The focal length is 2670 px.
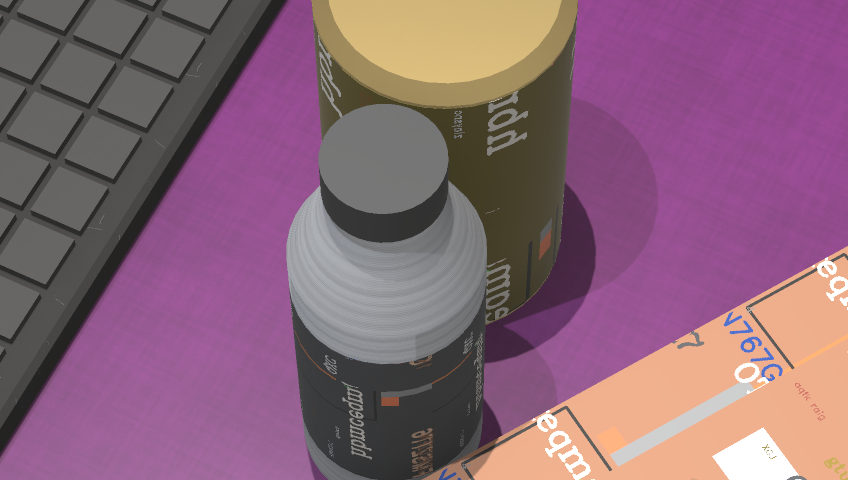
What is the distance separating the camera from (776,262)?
758 millimetres

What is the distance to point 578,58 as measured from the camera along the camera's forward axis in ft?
2.605

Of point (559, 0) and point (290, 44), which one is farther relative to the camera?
point (290, 44)

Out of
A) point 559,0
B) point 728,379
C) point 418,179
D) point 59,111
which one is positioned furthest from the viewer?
point 59,111

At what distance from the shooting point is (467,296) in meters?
0.643

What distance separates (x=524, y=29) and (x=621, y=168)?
13.1 cm

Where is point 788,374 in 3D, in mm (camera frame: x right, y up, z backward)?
(98, -36, -718)

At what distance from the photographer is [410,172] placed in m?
0.614

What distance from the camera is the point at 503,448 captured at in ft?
2.322

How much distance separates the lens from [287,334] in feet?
2.453

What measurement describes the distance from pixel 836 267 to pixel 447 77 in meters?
0.149

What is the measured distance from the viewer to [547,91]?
660 millimetres

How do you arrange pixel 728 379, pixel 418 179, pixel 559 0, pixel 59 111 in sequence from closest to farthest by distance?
pixel 418 179 → pixel 559 0 → pixel 728 379 → pixel 59 111

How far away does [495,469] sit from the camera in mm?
705

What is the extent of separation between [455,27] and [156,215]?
0.493 feet

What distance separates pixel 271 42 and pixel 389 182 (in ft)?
0.639

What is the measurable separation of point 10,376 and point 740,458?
0.650ft

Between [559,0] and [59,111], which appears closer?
[559,0]

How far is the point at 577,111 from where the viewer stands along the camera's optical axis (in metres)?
0.785

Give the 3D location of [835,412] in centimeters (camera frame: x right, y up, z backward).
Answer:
(11.0, -4.6, -71.3)

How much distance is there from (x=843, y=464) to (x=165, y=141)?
0.697ft

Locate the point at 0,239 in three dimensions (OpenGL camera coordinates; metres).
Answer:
(-0.118, 0.000, -0.745)

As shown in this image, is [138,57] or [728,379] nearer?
[728,379]
